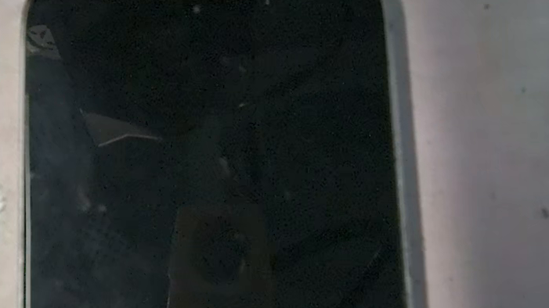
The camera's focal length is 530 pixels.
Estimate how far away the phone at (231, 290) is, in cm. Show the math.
Actual size ≈ 7.2 cm
Edges: (26, 290), (417, 290)
Size in pixels = 417 − 26 = 391 px
Depth = focal length × actual size / size in pixels = 530 × 7.2 / 391 = 9.8 cm
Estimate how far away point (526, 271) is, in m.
0.109
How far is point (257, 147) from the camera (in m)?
0.101
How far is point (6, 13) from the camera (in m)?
0.110
